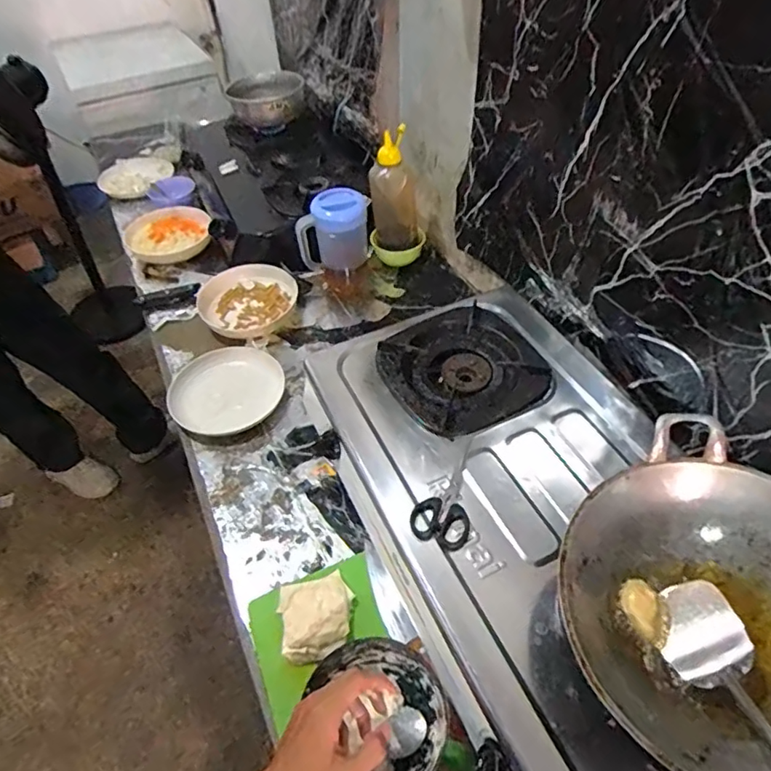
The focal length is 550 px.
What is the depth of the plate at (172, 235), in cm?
119.9
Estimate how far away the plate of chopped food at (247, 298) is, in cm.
104.5
